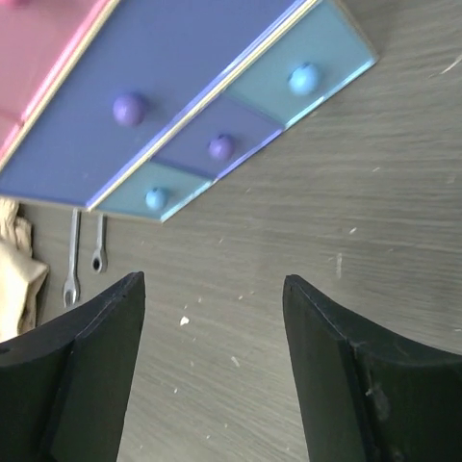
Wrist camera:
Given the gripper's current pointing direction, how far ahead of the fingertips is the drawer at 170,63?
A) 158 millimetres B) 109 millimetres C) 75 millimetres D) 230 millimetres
B) 109 millimetres
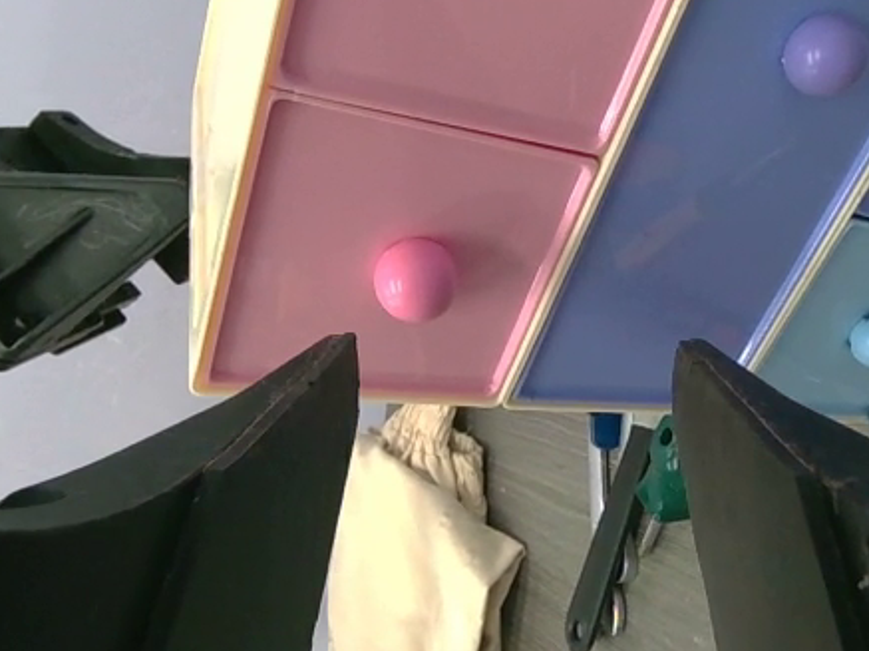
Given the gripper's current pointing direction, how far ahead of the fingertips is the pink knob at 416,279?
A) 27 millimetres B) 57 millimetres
A) 27 millimetres
